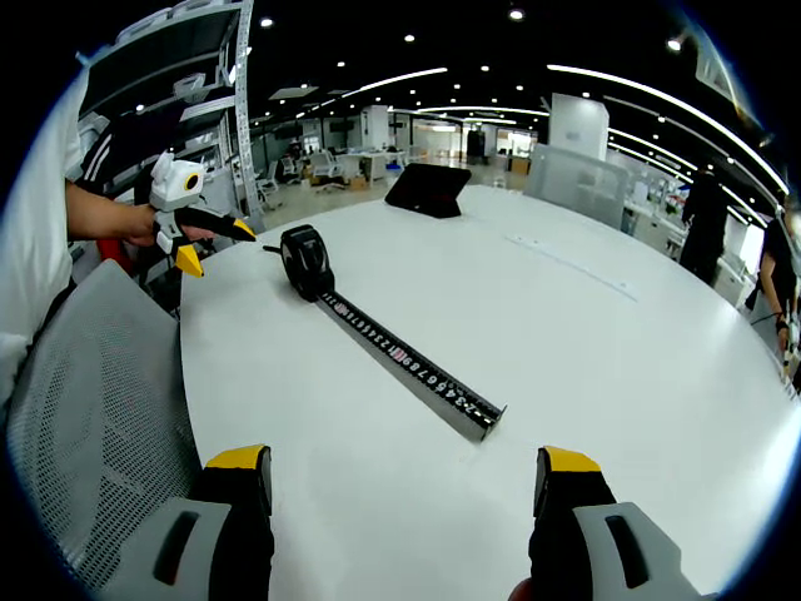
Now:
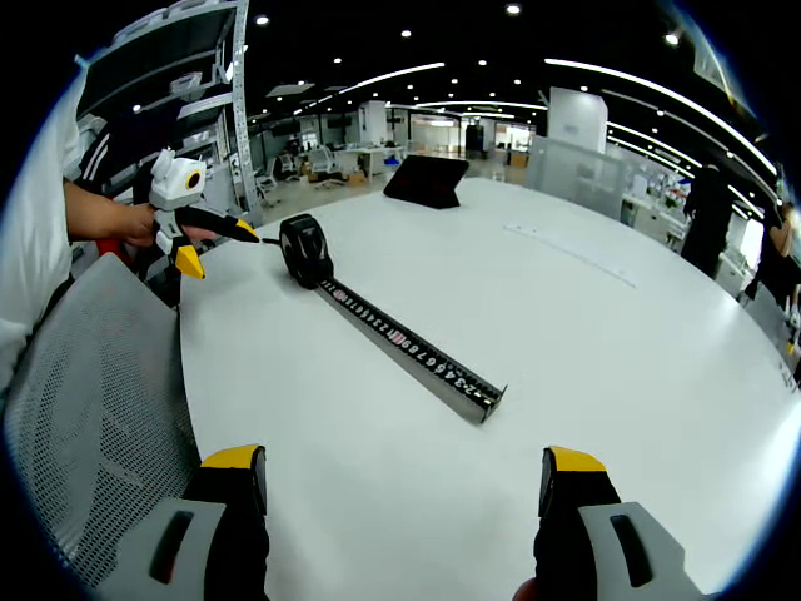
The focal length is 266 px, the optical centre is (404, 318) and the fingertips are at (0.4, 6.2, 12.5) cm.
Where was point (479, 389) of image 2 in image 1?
[479, 408]
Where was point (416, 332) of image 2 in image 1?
[417, 349]
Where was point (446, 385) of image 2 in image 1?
[446, 403]
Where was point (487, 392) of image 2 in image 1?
[487, 411]
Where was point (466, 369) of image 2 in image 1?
[466, 388]
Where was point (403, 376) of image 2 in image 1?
[403, 392]
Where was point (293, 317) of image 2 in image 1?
[293, 328]
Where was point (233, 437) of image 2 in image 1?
[235, 440]
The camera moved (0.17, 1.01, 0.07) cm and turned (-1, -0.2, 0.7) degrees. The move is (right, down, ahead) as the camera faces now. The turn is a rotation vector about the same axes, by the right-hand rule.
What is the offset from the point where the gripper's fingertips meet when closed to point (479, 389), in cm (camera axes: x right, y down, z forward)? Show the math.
In image 1: (479, 408)
Lens distortion: too large to triangulate
Estimated depth: about 17.8 cm
Right of the camera: about 5.3 cm
Down from the camera: about 5.0 cm
Offset = (right, down, depth) - fingertips = (5.3, 5.0, 17.8) - (0.4, 6.2, 12.5) = (4.9, -1.2, 5.3) cm
Between the fingers? no
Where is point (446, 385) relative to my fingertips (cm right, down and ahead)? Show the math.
In image 1: (446, 403)
Lens distortion: too large to triangulate
Estimated depth: about 18.6 cm
Right of the camera = (x - centre x) * depth / focal length = (446 - 404) * 18.6 / 266 = 2.9 cm
Down from the camera = (y - centre y) * depth / focal length = (385 - 318) * 18.6 / 266 = 4.7 cm
Offset = (right, down, depth) - fingertips = (2.9, 4.7, 18.6) - (0.4, 6.2, 12.5) = (2.5, -1.5, 6.1) cm
Between the fingers? no
